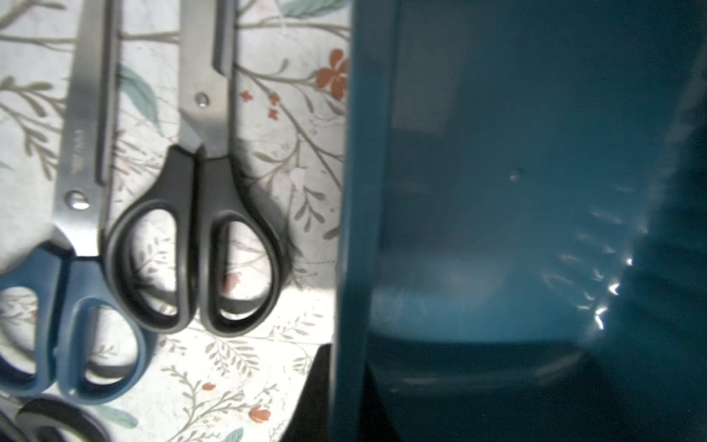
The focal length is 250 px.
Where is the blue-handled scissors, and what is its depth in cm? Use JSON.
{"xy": [64, 277], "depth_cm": 10.1}
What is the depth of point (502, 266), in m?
0.117
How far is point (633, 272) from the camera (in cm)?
12.2
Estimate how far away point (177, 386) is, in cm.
13.0
